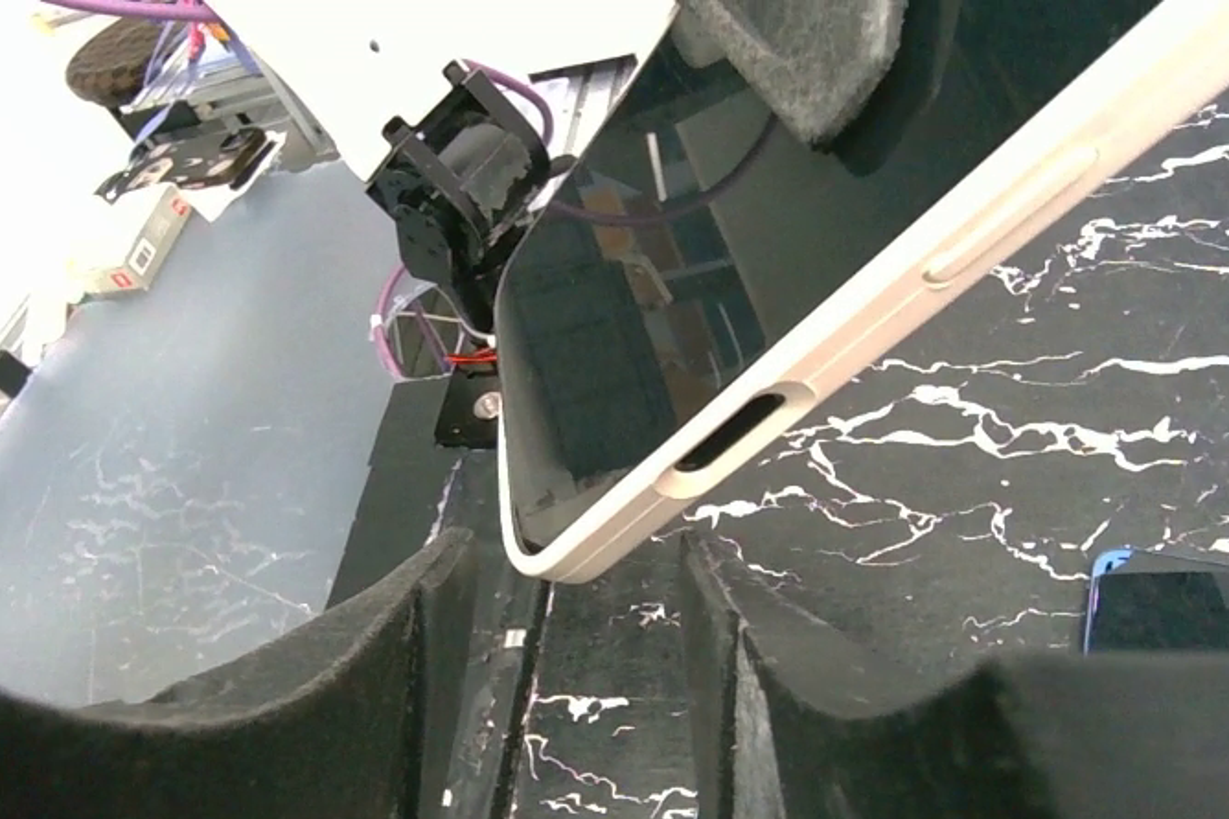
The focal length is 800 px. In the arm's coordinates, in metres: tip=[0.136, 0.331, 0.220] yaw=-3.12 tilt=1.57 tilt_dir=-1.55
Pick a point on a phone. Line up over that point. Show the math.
Phone: pixel (736, 258)
Going straight down, the gripper lands at: (573, 544)
Gap right in the image ≈ 0.040 m
Gap up in the image ≈ -0.001 m
Image right, in the arm's axes = (cos(yaw), sin(yaw)) = (cos(-3.12), sin(-3.12)) = (-1.000, -0.022)
Image up, in the arm's axes = (-sin(yaw), cos(yaw)) = (0.022, -1.000)
Move = gap right * image right + gap up * image up = 0.040 * (-1.000, -0.022) + (-0.001) * (0.022, -1.000) = (-0.040, 0.000) m
Target = tip + move = (0.136, 0.331) + (-0.040, 0.000) = (0.096, 0.331) m
Length of the move = sqrt((-0.040)^2 + 0.000^2) = 0.040 m
Lined up before moving (within 0.02 m)? 0.040 >= 0.02, so no
